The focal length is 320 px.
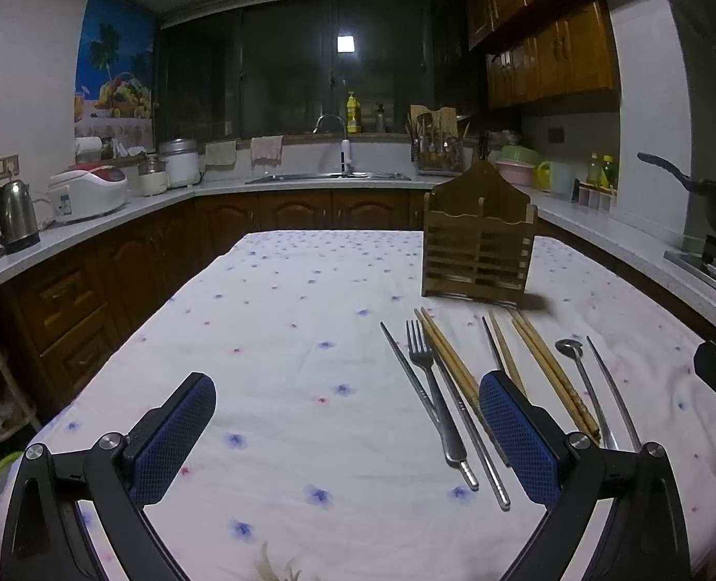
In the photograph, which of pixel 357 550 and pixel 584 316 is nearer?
pixel 357 550

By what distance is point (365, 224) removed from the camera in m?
1.44

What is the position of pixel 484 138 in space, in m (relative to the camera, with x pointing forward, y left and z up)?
(1.575, -0.731, 0.857)

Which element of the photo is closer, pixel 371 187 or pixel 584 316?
pixel 584 316

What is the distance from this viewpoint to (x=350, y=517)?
0.15 meters

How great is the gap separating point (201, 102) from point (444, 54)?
174.2cm

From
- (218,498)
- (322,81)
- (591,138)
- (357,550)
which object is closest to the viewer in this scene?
(357,550)

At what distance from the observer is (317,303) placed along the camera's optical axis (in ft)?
1.31

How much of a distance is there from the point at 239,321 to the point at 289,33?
87.47 inches

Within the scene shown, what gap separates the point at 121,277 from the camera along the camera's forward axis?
918 millimetres

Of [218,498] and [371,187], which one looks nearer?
[218,498]

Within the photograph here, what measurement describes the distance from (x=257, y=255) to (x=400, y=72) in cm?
185.6

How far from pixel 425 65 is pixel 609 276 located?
75.50 inches

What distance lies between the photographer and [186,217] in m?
1.36

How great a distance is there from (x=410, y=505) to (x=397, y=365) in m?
0.14

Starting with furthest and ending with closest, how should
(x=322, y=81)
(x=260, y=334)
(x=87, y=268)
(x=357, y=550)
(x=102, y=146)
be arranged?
(x=322, y=81) → (x=102, y=146) → (x=87, y=268) → (x=260, y=334) → (x=357, y=550)

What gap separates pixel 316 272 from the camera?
49.6cm

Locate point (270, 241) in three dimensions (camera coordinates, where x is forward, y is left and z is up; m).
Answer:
(0.663, 0.188, 0.105)

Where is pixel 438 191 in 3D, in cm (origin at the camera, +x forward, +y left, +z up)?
(42.2, -11.3, 13.7)

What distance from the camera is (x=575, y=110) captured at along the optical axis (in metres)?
1.11

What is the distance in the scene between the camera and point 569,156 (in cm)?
131.8

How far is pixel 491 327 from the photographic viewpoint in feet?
1.13

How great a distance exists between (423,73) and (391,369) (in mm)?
2124
